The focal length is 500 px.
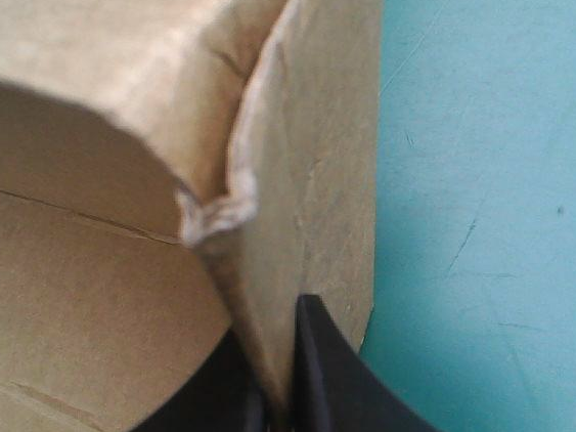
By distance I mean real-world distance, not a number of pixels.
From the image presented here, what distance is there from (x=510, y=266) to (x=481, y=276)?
0.51 inches

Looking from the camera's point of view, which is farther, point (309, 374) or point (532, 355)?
point (532, 355)

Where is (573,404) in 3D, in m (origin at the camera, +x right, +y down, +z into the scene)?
(0.115, 0.076, 0.211)

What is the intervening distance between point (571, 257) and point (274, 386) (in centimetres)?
18.4

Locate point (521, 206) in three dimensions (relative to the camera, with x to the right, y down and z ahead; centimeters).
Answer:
(10.7, -0.5, 23.5)

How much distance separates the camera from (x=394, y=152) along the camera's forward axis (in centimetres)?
26.1

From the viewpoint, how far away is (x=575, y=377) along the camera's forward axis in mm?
213

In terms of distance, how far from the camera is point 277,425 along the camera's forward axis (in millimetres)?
95

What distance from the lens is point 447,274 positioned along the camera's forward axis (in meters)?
0.238

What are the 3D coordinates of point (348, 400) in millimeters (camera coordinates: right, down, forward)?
(9, 28, 77)

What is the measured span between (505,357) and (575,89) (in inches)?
5.05

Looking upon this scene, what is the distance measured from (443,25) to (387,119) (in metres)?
0.060

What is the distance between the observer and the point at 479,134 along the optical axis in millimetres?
249

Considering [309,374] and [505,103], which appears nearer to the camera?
[309,374]

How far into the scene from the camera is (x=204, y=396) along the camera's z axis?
0.253 ft

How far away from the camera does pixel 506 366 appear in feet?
0.725

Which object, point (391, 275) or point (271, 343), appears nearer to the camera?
point (271, 343)

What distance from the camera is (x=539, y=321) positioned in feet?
0.727

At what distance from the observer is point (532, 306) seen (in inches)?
8.81

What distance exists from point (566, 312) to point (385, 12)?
0.588 ft

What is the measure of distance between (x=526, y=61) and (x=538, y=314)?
122mm
